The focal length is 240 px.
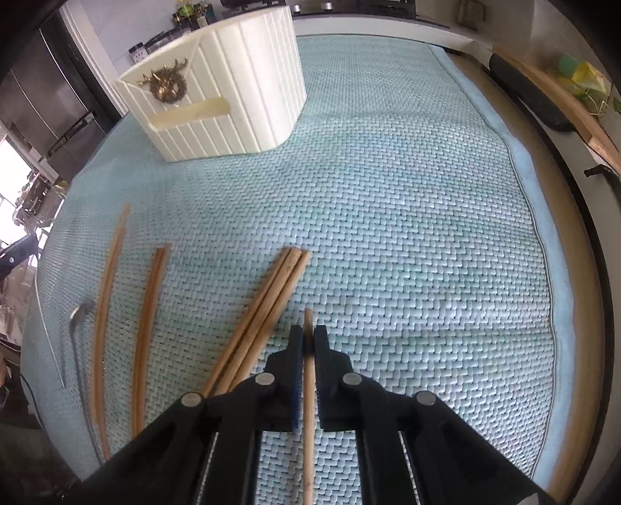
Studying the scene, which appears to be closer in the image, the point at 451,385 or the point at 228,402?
the point at 228,402

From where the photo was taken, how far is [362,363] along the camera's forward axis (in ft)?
0.405

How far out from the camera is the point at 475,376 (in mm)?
107

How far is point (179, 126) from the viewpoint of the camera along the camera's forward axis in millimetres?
169

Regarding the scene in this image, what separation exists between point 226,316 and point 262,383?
3.28 inches

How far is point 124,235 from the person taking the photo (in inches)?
7.54

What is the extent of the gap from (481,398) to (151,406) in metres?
0.223

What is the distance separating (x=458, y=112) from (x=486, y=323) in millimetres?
247

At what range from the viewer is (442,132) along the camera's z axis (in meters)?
0.177

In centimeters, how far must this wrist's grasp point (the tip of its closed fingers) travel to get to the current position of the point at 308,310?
1.5

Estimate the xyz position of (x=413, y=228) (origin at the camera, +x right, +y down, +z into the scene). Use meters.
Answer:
(0.073, -0.028, 0.150)

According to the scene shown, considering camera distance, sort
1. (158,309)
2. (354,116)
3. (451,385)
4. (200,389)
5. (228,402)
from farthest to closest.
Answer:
(354,116) > (158,309) > (200,389) > (451,385) > (228,402)

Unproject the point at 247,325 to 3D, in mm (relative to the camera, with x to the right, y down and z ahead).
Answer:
(-36, 34, 137)

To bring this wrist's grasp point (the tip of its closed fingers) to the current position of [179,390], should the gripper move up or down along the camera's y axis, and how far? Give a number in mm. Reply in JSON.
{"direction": "down", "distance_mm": 47}

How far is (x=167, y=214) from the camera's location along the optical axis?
0.614 feet

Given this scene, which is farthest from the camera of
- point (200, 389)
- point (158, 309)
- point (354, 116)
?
point (354, 116)

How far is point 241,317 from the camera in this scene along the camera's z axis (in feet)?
0.470

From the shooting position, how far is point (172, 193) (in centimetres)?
19.8

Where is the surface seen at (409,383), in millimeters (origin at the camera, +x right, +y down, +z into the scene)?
(57, 65, 114)

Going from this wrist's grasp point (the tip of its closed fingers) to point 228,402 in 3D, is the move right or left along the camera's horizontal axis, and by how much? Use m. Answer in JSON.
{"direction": "left", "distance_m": 0.025}

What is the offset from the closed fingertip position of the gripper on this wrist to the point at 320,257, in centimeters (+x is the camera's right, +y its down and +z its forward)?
(0.7, -4.3, 2.3)

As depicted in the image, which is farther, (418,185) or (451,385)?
(418,185)

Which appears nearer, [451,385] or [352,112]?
[451,385]

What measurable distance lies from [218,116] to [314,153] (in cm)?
8.9

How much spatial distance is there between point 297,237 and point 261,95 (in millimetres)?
115

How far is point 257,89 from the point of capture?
0.138 m

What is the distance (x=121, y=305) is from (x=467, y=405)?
10.58 inches
